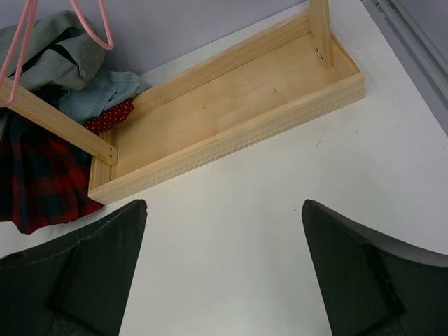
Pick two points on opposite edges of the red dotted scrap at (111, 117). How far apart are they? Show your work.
Real size ~ 11.2 cm
Edges: (90, 130), (133, 105)
Size in the image = sqrt((133 - 90)**2 + (130 - 105)**2) = 50 px
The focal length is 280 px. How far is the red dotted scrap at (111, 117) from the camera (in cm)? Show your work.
Distance from the camera = focal length * real size / size in the image = 280 * 11.2 / 50 = 62.7 cm
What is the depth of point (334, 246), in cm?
10.7
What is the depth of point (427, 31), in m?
0.523
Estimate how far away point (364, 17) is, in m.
0.567
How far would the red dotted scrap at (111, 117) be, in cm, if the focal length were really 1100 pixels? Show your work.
Distance from the camera = focal length * real size / size in the image = 1100 * 11.2 / 50 = 246.4 cm
